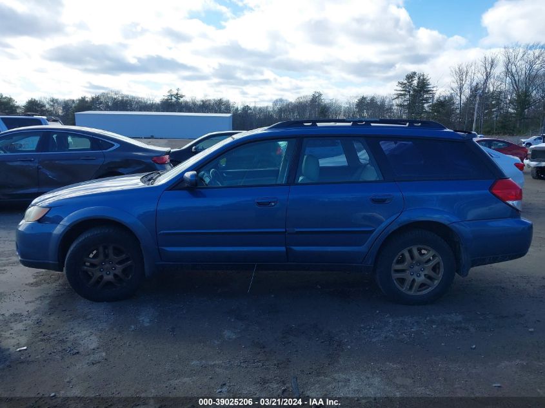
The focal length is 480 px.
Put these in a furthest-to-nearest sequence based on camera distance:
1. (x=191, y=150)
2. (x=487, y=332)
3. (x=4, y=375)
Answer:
(x=191, y=150), (x=487, y=332), (x=4, y=375)

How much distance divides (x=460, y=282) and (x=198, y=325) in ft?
9.90

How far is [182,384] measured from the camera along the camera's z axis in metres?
3.33

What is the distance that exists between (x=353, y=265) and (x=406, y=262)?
504 millimetres

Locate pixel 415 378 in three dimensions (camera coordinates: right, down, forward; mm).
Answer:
(1014, 1244, 3408)

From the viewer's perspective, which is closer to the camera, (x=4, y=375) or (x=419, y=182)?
(x=4, y=375)

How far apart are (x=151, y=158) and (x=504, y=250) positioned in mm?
6507

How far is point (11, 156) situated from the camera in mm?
8727

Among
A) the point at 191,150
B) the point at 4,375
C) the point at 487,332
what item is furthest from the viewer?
the point at 191,150

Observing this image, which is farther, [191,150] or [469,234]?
[191,150]

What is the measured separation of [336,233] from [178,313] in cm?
167

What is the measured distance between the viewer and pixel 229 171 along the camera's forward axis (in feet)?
15.5

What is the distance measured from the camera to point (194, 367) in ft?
11.6

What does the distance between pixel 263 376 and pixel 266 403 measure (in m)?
0.33

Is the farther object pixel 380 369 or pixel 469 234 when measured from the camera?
pixel 469 234

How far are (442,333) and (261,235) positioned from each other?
181 centimetres

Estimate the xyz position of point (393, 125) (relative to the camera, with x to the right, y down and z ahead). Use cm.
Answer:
(128, -83, 506)

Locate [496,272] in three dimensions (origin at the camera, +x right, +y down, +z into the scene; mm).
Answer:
(2699, 832, 5777)

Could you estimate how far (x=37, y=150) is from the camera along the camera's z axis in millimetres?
8875

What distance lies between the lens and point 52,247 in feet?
15.2

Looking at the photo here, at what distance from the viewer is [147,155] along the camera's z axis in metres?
9.12

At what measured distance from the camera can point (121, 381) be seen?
3367mm

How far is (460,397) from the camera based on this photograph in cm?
319
